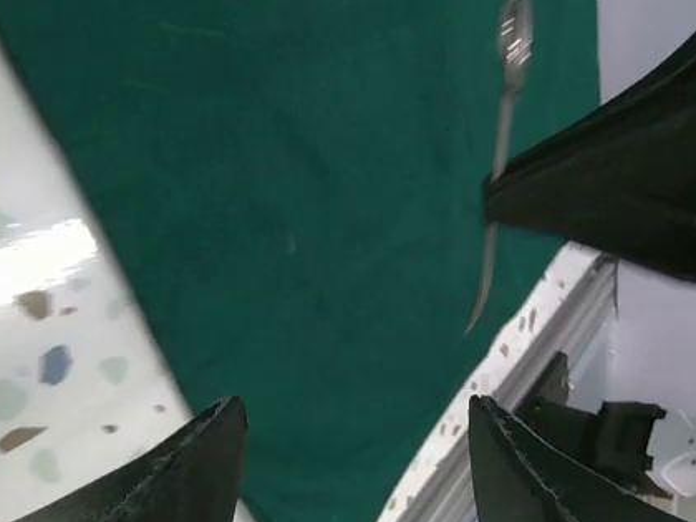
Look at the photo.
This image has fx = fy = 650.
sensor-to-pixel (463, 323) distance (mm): 519
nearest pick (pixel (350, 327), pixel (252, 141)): pixel (252, 141)
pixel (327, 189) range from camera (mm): 368
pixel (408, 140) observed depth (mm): 424
